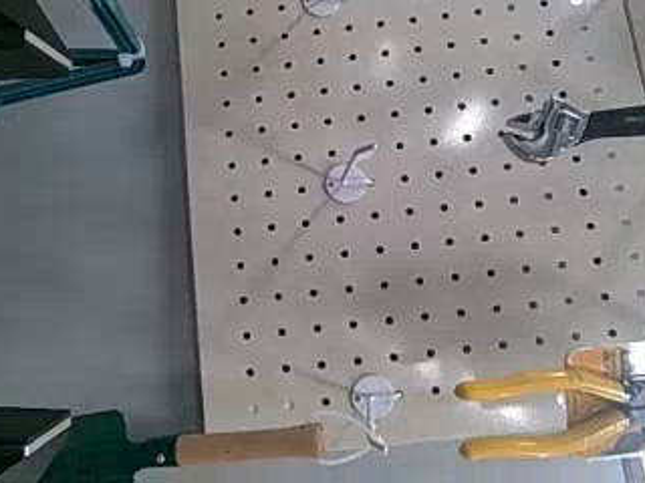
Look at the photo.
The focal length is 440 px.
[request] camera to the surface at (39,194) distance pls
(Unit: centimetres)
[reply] 39.3 cm.
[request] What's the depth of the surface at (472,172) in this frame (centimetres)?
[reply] 37.8 cm.
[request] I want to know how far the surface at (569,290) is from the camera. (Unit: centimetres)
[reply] 36.3 cm.
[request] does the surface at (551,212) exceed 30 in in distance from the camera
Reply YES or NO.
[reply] NO.
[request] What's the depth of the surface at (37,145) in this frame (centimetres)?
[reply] 40.0 cm.
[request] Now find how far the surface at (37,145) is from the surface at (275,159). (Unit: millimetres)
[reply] 238 mm.
